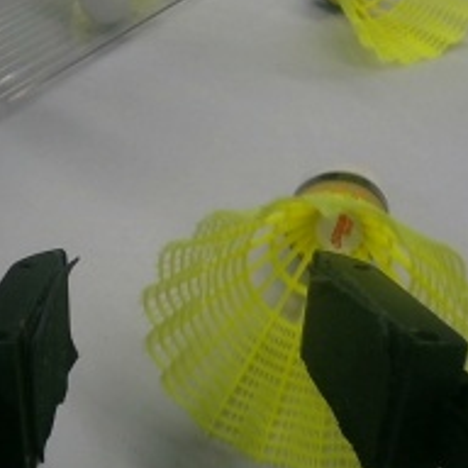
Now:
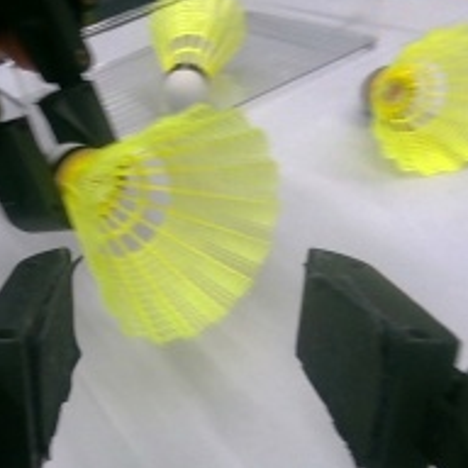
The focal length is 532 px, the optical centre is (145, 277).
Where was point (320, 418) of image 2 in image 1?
hidden
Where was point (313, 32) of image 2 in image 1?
out of view
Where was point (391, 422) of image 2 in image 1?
on the gripper
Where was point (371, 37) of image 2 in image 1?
out of view
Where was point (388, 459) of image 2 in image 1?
on the gripper
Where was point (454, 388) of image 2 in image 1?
on the gripper
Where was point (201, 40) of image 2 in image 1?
out of view
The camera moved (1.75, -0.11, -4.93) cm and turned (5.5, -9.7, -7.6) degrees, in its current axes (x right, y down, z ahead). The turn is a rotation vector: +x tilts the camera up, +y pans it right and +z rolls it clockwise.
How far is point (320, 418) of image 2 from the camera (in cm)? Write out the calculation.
Match in image 1: hidden, so can't triangulate
Depth by eye ≈ 16.5 cm
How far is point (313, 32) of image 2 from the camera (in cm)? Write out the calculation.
Match in image 1: out of view, so can't triangulate
Depth by eye ≈ 39.3 cm
